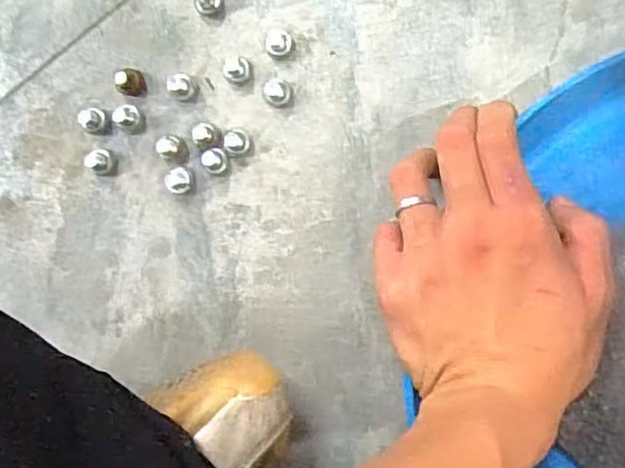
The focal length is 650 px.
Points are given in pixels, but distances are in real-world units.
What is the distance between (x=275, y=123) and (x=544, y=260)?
0.498 feet

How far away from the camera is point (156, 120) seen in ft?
1.144

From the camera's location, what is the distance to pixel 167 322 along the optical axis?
352 mm

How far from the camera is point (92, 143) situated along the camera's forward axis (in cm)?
35.6

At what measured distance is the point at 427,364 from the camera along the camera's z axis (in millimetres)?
288

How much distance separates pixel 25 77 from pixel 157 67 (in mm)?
79

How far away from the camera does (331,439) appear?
13.41 inches

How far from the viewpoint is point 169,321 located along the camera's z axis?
0.353 metres

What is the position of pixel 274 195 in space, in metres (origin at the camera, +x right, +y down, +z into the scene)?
(-0.020, -0.020, 0.342)

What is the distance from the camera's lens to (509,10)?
12.68 inches

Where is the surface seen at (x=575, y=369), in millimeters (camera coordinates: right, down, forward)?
(108, 56, 268)

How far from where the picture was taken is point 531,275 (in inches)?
10.54

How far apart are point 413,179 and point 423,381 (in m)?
0.091

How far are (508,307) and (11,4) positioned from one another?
0.306 meters

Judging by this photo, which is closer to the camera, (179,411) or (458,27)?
(179,411)

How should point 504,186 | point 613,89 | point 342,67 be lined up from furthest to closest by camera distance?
1. point 342,67
2. point 613,89
3. point 504,186

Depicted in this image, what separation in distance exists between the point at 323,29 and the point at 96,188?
14.9 cm

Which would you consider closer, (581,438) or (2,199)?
(581,438)

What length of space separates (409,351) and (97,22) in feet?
0.792

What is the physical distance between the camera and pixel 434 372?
28.9 centimetres

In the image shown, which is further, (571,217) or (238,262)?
(238,262)

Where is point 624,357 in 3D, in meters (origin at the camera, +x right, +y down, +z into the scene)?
(0.138, 0.055, 0.289)

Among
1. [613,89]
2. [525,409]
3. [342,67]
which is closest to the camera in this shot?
[525,409]
